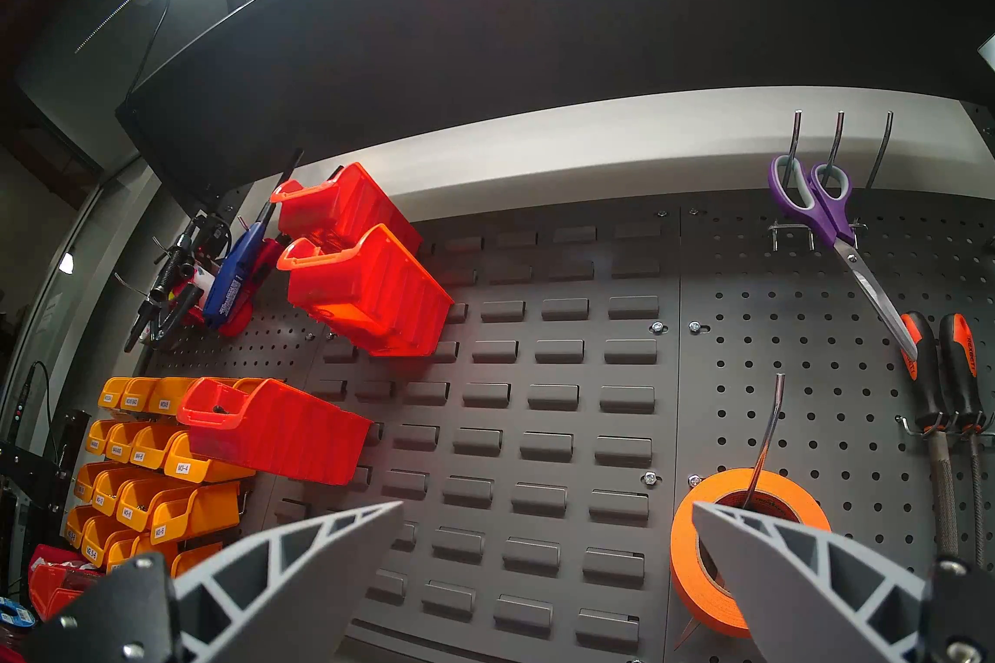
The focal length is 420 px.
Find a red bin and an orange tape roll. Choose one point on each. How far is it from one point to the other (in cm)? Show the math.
Red bin: pixel (276, 429), depth ≈ 34.6 cm
Orange tape roll: pixel (778, 498), depth ≈ 29.6 cm
Offset in the image plane ≈ 40.6 cm
Depth offset = 34.6 − 29.6 = 5.0 cm
Distance = √(offset in the image plane² + depth offset²) = √(40.6² + 5.0²) = 40.9 cm
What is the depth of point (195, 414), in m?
0.332
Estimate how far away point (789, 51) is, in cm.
43.5
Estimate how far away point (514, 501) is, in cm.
39.0
